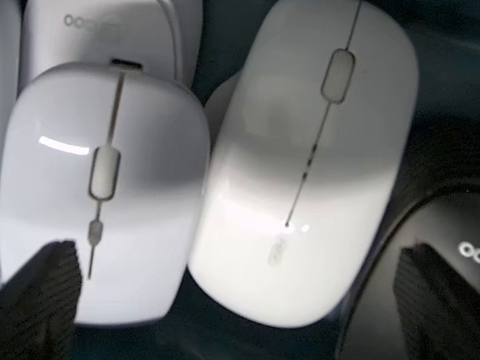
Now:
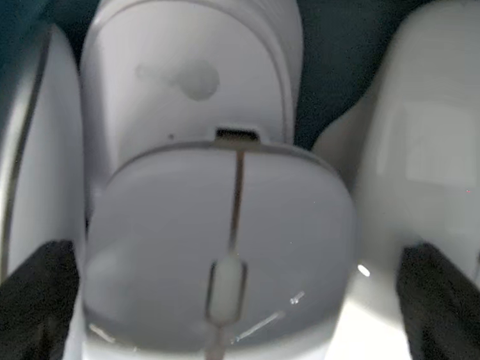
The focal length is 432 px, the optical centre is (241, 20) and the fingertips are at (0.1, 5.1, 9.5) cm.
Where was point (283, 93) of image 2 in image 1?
[175, 46]
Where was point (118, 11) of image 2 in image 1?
out of view
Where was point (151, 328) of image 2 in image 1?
[46, 200]
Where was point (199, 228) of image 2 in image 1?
[85, 125]
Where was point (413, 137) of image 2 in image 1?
[265, 86]
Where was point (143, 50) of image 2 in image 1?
[71, 3]
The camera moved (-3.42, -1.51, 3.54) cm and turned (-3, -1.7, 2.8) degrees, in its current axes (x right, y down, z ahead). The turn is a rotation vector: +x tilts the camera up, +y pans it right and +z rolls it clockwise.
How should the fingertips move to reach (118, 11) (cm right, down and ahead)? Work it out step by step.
In image 1: out of view, so can't triangulate
Estimated depth ≈ 10.1 cm
Right of the camera = (x - centre x) * depth / focal length = (118 - 241) * 10.1 / 432 = -2.9 cm
Down from the camera = (y - centre y) * depth / focal length = (11 - 20) * 10.1 / 432 = -0.2 cm
From the fingertips = (right, down, depth) - fingertips = (-2.9, -0.2, 10.1) - (0.1, 5.1, 9.5) = (-3.0, -5.3, 0.6) cm
Is that point where the fingertips would close? no
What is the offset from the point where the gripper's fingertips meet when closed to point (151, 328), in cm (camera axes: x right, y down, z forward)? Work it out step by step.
In image 1: (46, 200)
Lens distortion: small
Without the rotation = (46, 200) rotated by (3, 1.7, -2.8) degrees = (73, 181)
Disparity in y = 181 - 328 = -147 px
Pixels from centre = 181 - 20 = 161 px
Depth = (focal length * move down - pixels from centre * move ahead) / disparity = (432 * (-1.51) - 161 * 3.54) / (-147) = (-652.32 - 569.94) / (-147) = -1222.26 / (-147) = 8.3 cm
Right of the camera ≈ -1.7 cm
Down from the camera ≈ 5.5 cm
From the fingertips = (right, down, depth) - fingertips = (-1.7, 5.5, 8.3) - (0.1, 5.1, 9.5) = (-1.8, 0.4, -1.2) cm
Is that point where the fingertips would close? yes
